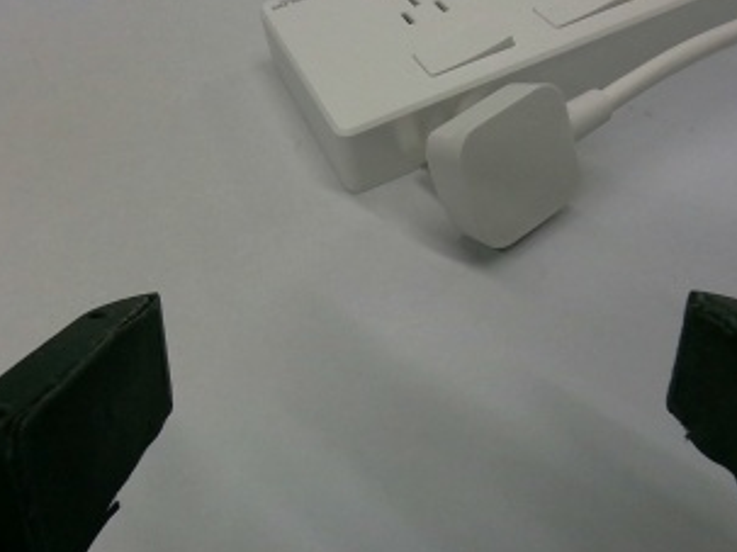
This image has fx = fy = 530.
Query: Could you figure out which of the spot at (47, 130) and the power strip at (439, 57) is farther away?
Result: the spot at (47, 130)
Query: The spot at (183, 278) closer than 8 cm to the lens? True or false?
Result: false
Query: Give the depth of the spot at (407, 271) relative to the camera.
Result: approx. 15.3 cm
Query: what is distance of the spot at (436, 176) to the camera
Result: approx. 14.3 cm
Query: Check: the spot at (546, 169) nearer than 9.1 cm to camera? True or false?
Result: false
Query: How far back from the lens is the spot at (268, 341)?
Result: approx. 14.6 cm
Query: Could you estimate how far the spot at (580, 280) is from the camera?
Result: approx. 14.3 cm
